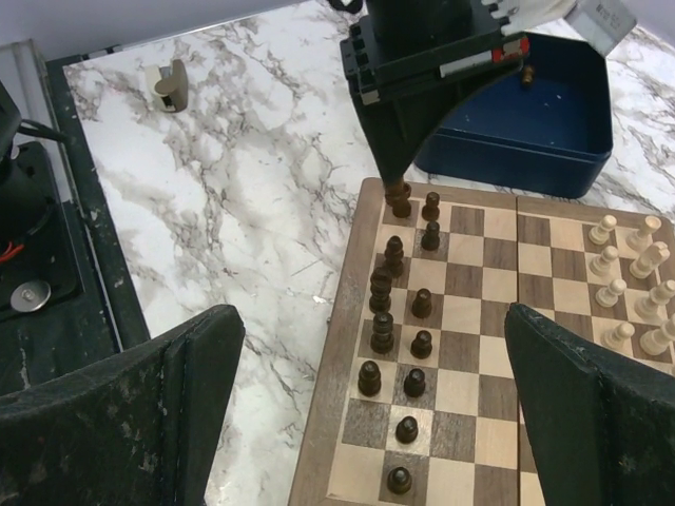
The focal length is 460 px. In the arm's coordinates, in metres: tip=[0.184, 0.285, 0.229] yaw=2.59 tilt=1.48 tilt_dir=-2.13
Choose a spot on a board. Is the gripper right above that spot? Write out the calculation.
Board: at (514, 253)
Spot straight below the gripper: (365, 445)
Offset right in the picture ≈ 0.123 m
Offset up in the picture ≈ 0.155 m
Picture right, in the arm's axes = (cos(yaw), sin(yaw)) = (cos(2.59), sin(2.59)) = (-0.852, 0.524)
Picture up, in the arm's axes = (-sin(yaw), cos(yaw)) = (-0.524, -0.852)
Move = offset right * picture right + offset up * picture up = 0.123 * (-0.852, 0.524) + 0.155 * (-0.524, -0.852) = (-0.186, -0.068) m
Target = tip + move = (0.184, 0.285) + (-0.186, -0.068) = (-0.002, 0.217) m
Length of the move = sqrt((-0.186)^2 + (-0.068)^2) = 0.198 m
Lined up (within 0.02 m)? 0.198 >= 0.02, so no
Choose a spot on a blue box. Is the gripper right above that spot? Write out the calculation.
Blue box: at (541, 131)
Spot straight below the gripper: (365, 445)
Offset right in the picture ≈ 0.188 m
Offset up in the picture ≈ 0.333 m
Picture right, in the arm's axes = (cos(yaw), sin(yaw)) = (cos(2.59), sin(2.59)) = (-0.852, 0.524)
Picture up, in the arm's axes = (-sin(yaw), cos(yaw)) = (-0.524, -0.852)
Move = offset right * picture right + offset up * picture up = 0.188 * (-0.852, 0.524) + 0.333 * (-0.524, -0.852) = (-0.335, -0.185) m
Target = tip + move = (0.184, 0.285) + (-0.335, -0.185) = (-0.151, 0.100) m
Length of the move = sqrt((-0.335)^2 + (-0.185)^2) = 0.383 m
Lined up (within 0.02 m)? 0.383 >= 0.02, so no
